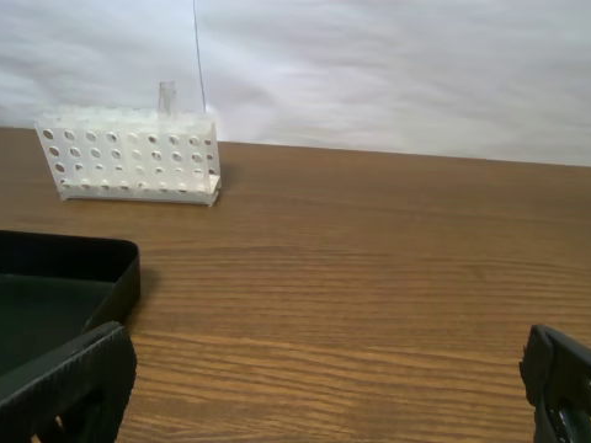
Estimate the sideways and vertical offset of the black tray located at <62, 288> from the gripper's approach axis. left by 0.234 meters, then down by 0.139 meters
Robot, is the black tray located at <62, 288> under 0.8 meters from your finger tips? yes
